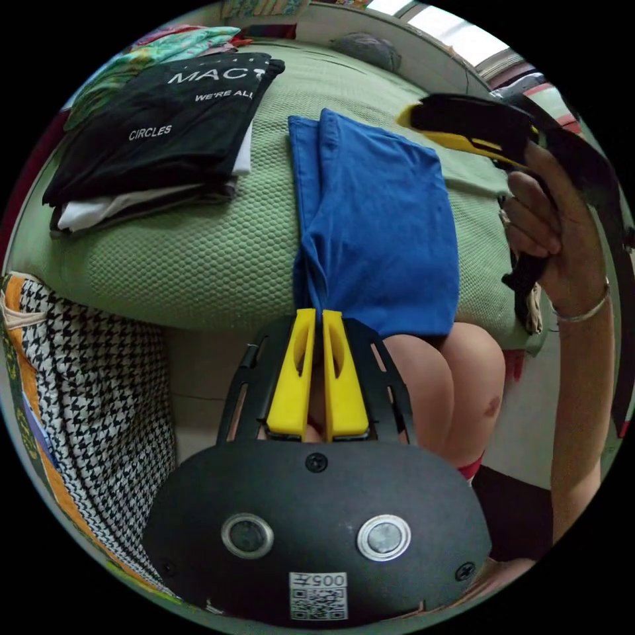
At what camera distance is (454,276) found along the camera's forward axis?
24.5 cm

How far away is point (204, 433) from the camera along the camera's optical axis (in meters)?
0.574

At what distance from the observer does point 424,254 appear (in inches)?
9.47

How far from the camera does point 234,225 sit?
6.94 inches

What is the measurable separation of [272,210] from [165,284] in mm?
151

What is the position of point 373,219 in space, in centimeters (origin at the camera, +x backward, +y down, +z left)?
(-22.5, -13.9, -7.2)

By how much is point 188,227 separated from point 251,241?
0.252ft

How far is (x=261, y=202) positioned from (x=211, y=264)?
0.297 ft

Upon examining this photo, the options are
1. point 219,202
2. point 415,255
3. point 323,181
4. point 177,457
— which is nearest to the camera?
point 219,202

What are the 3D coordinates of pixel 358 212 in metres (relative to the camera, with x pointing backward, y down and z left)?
(-0.220, -0.144, -0.050)

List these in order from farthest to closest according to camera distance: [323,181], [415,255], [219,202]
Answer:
[415,255] > [323,181] > [219,202]

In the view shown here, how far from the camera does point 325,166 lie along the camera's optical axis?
0.193 metres

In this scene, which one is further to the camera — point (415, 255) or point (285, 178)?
point (415, 255)

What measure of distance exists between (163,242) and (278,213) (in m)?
0.137

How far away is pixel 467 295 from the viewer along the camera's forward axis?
0.277 metres

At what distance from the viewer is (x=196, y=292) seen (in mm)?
181

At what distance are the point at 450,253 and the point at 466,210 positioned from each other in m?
0.212

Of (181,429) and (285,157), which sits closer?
(285,157)

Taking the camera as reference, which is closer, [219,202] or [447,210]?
[219,202]

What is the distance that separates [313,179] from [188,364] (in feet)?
2.314

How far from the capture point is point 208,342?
0.613m

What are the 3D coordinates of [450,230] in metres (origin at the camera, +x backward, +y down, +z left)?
(-0.247, -0.154, -0.220)

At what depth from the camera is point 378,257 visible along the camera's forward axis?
0.737ft
